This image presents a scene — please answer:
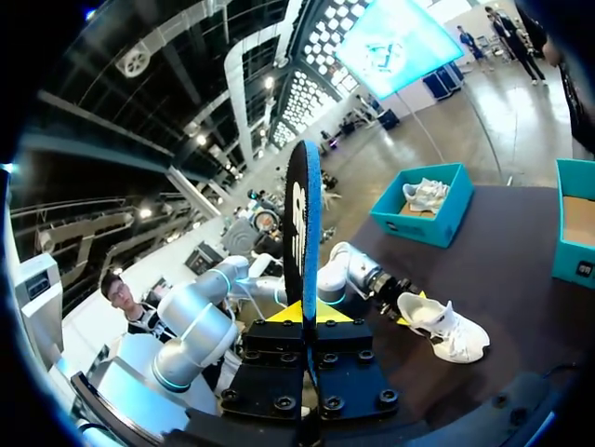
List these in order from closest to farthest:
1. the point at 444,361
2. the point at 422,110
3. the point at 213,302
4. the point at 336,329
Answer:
1. the point at 336,329
2. the point at 444,361
3. the point at 213,302
4. the point at 422,110

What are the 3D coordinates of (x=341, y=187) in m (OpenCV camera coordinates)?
(0.742, -0.991, 4.589)

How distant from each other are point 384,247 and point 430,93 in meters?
5.490

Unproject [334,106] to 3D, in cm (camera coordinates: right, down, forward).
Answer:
(88.6, -460.5, 631.8)

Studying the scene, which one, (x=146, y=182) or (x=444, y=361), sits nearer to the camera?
(x=444, y=361)

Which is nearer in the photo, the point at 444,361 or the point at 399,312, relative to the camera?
the point at 444,361

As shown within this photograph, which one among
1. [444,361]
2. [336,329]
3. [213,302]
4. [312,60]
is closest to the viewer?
[336,329]

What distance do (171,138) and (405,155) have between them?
601.0 cm

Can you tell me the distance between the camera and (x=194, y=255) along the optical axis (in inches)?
176.59

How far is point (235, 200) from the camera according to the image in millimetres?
6728

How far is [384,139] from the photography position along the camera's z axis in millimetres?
4738

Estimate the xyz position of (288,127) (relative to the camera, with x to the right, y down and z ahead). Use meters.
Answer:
(-0.859, -3.975, 6.893)

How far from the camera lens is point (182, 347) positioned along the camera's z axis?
0.312 metres

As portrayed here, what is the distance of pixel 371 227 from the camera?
1018 millimetres

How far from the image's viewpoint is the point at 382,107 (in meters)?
5.144

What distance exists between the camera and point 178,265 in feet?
12.919

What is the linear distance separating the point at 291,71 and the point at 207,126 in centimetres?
375.7

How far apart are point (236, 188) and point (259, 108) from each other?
3.291m

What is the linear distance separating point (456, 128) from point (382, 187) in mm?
1827

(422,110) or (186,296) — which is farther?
(422,110)

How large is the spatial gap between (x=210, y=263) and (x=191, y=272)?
58.2 centimetres

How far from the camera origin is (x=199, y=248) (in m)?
4.646

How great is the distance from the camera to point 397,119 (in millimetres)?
4772
